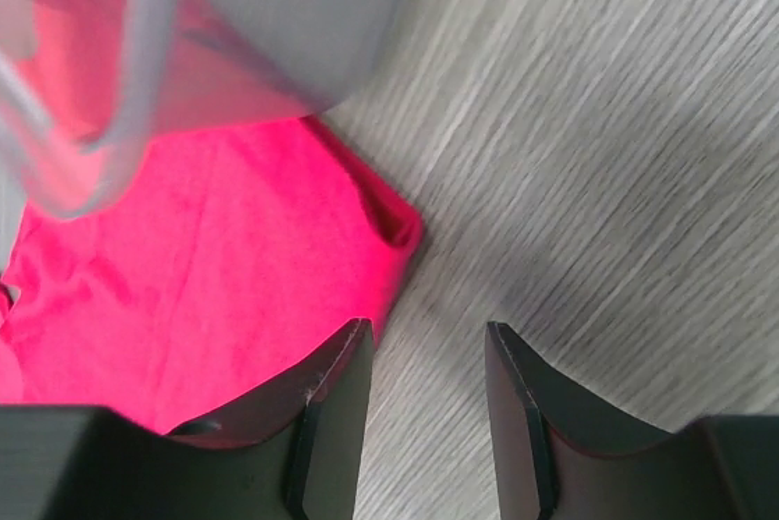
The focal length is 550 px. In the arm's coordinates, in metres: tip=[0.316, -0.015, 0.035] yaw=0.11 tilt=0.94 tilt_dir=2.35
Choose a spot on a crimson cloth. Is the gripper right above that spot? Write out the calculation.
Crimson cloth: pixel (255, 237)
Where the gripper would land: (473, 321)
Error right in the picture: about -0.110 m
Error up in the picture: about 0.017 m
Picture right, in the arm's axes = (cos(yaw), sin(yaw)) = (cos(0.11), sin(0.11)) = (0.994, 0.110)
Picture up, in the arm's axes = (-sin(yaw), cos(yaw)) = (-0.110, 0.994)
Move = error right * picture right + error up * picture up = -0.110 * (0.994, 0.110) + 0.017 * (-0.110, 0.994) = (-0.111, 0.005) m
Target = tip + move = (0.316, -0.015) + (-0.111, 0.005) = (0.205, -0.010) m
Distance to move = sqrt((-0.111)^2 + 0.005^2) = 0.111 m
Lined up (within 0.02 m)? 0.111 >= 0.02, so no
